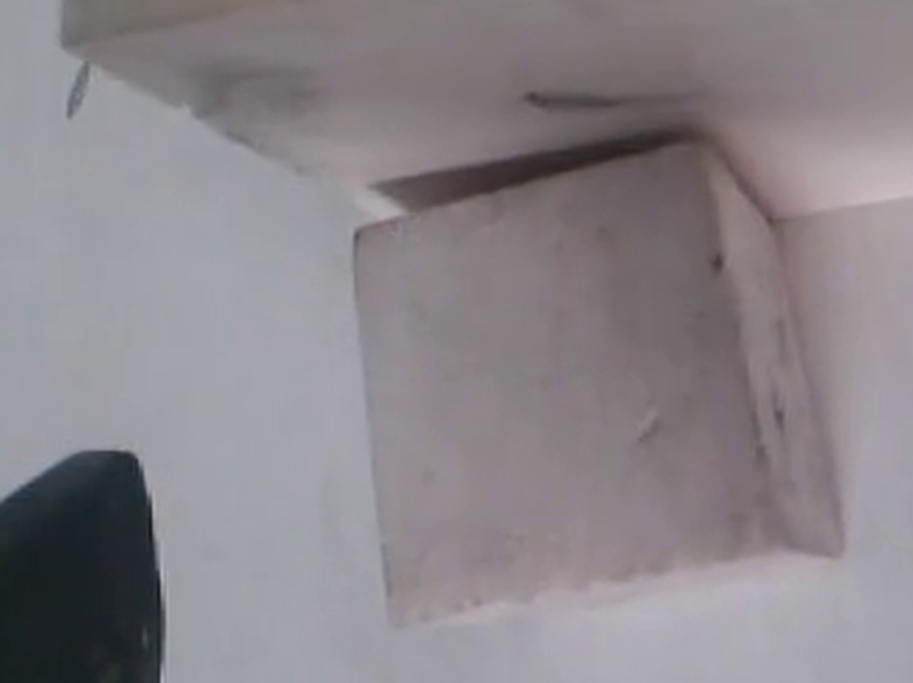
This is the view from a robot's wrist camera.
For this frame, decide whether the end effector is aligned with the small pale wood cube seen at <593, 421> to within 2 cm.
Yes
